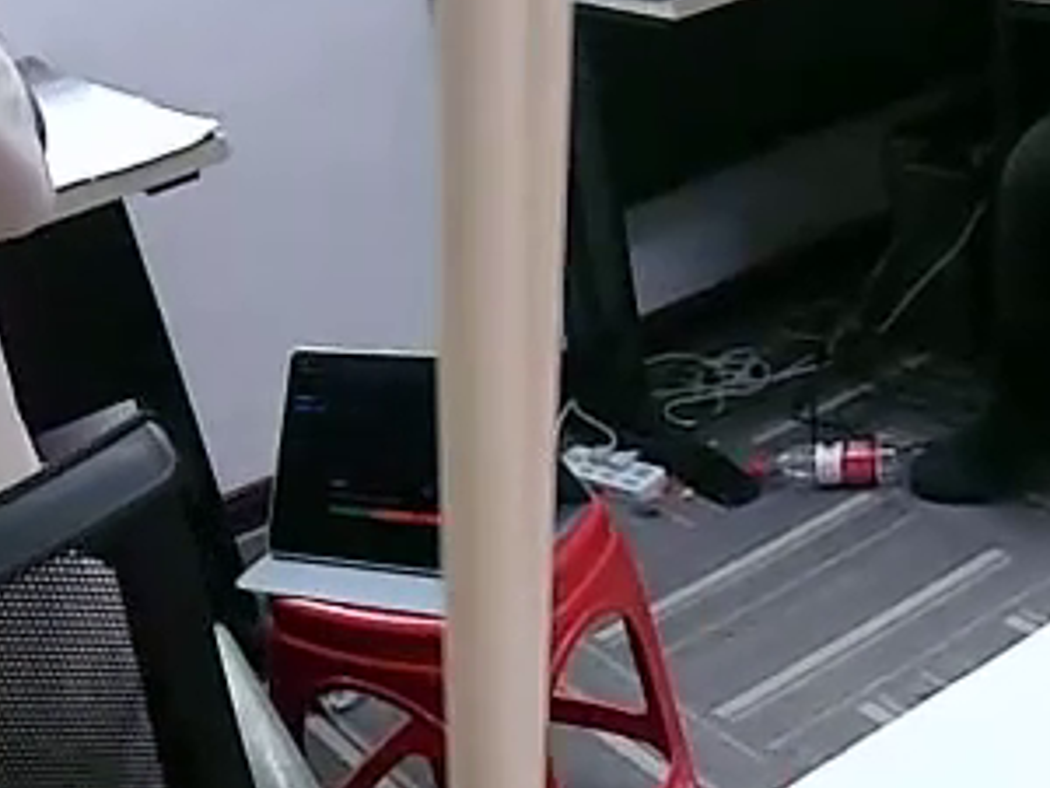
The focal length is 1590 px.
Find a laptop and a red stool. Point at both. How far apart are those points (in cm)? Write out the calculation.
Laptop: at (362, 467), depth ~ 126.0 cm
Red stool: at (593, 576), depth ~ 138.1 cm
Offset across the image ~ 20.4 cm
Depth offset = 138.1 - 126.0 = 12.1 cm
Straight-line distance = sqrt(offset across the image**2 + depth offset**2) = sqrt(20.4**2 + 12.1**2) = 23.7 cm
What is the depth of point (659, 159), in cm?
220.5
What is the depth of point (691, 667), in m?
1.807
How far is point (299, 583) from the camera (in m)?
1.247
